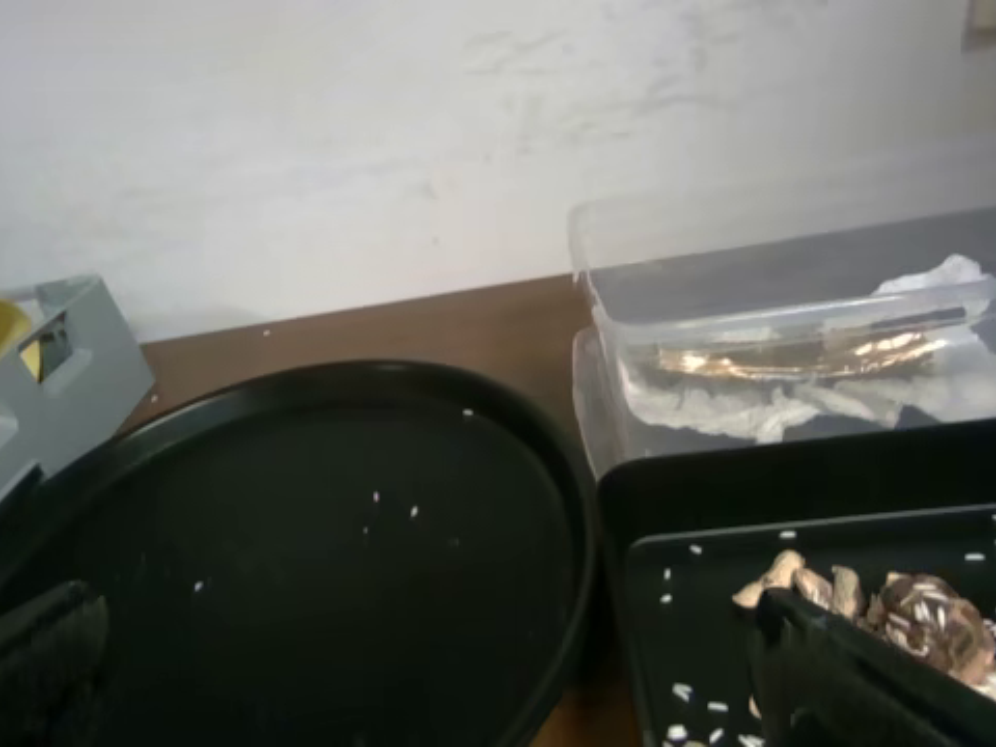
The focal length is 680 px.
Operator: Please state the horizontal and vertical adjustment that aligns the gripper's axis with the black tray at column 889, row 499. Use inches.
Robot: Right by 8.1 inches, then down by 4.1 inches.
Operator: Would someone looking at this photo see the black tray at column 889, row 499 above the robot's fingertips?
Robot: Yes.
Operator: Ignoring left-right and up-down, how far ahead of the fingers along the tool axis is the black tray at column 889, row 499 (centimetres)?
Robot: 17.8 centimetres.
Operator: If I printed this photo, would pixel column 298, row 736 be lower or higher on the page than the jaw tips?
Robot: Lower.
